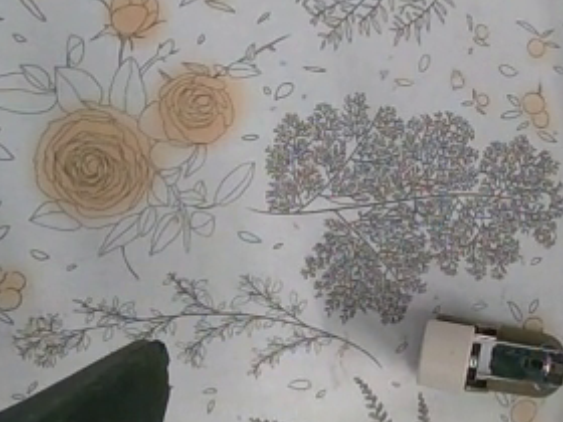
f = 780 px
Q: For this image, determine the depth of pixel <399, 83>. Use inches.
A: 12.3 inches.
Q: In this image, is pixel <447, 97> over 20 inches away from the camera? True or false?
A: False.
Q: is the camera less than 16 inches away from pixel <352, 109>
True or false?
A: True.
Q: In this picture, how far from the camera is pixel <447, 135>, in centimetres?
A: 31.7 centimetres.
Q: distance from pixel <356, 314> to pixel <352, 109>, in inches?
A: 3.2 inches.
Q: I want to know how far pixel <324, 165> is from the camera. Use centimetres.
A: 30.5 centimetres.
